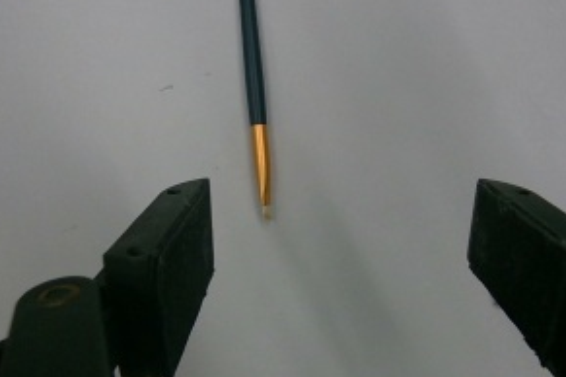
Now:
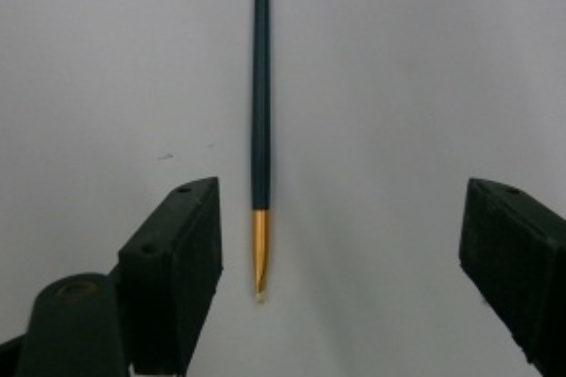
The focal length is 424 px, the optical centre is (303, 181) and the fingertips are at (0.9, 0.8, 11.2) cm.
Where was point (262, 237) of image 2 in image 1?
[262, 149]
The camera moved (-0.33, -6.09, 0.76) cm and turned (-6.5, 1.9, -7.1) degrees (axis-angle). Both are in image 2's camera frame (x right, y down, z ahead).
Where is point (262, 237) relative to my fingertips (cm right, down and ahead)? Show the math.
Same point in image 1: (262, 149)
Lens distortion: small
Without the rotation = (262, 149) rotated by (6.5, -1.9, 7.1) degrees = (254, 94)
Parallax in y = 94 − 237 = -143 px
Pixels from centre = 94 − 181 = -87 px
Depth = (focal length × move down − pixels from centre × move ahead) / parallax = (424 × (-6.09) − (-87) × 0.76) / (-143) = (-2582.16 − (-66.12)) / (-143) = -2516.04 / (-143) = 17.6 cm
Right of the camera = (x − centre x) × depth / focal length = (262 − 303) × 17.6 / 424 = -1.7 cm
Down from the camera = (y − centre y) × depth / focal length = (237 − 181) × 17.6 / 424 = 2.3 cm
From the fingertips = (right, down, depth) − fingertips = (-1.7, 2.3, 17.6) − (0.9, 0.8, 11.2) = (-2.6, 1.5, 6.4) cm
Would the fingertips close on that exact spot? no
